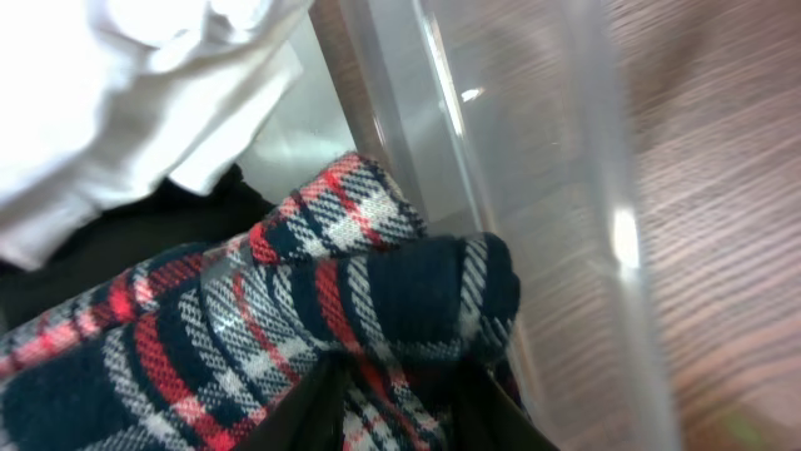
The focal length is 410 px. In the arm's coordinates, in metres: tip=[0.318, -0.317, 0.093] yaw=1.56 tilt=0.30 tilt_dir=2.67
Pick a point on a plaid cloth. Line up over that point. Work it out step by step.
Plaid cloth: pixel (252, 327)
Spot straight below the gripper: (397, 370)
Error right in the image ≈ -0.032 m
Error up in the image ≈ 0.013 m
Image right, in the arm's axes = (cos(yaw), sin(yaw)) = (cos(1.56), sin(1.56)) = (0.011, 1.000)
Image up, in the arm's axes = (-sin(yaw), cos(yaw)) = (-1.000, 0.011)
Move = error right · image right + error up · image up = -0.032 · (0.011, 1.000) + 0.013 · (-1.000, 0.011) = (-0.013, -0.032) m
Goal = tip + move = (0.318, -0.317) + (-0.013, -0.032) = (0.305, -0.349) m
Length of the move = √((-0.013)² + (-0.032)²) = 0.035 m
Lined up already (within 0.02 m)? 0.035 ≥ 0.02, so no
